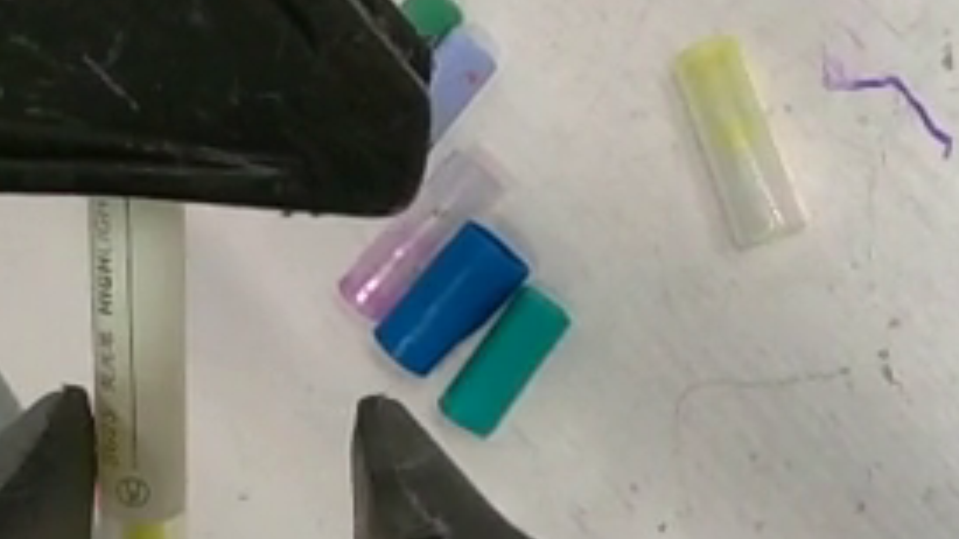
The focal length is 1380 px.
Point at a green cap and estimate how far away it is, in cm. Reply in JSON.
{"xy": [530, 327], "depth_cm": 27.2}
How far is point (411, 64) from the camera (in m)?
0.13
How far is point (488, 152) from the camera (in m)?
0.29
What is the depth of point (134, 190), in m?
0.13
